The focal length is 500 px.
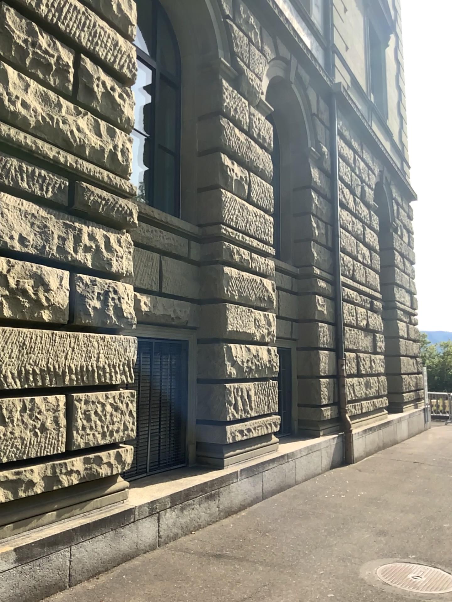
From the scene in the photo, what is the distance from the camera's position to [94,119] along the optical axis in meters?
4.74

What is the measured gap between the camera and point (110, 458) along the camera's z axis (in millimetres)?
4422

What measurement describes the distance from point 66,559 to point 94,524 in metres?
0.32

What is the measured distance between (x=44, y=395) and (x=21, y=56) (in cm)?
271

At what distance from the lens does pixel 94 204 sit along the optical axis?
4.57 metres

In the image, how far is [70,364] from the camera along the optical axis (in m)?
4.09

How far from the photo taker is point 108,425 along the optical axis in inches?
175

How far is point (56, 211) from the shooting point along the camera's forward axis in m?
4.17

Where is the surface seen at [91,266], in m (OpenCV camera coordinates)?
(-1.19, -0.26, 4.45)

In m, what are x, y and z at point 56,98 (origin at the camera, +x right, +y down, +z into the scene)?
(-1.45, -1.68, 4.28)

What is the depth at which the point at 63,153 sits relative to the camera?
14.2ft

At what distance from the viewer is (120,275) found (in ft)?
15.8

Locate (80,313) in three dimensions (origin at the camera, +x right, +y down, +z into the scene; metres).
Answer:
(-1.23, 0.16, 4.24)

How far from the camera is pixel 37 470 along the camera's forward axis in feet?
12.3
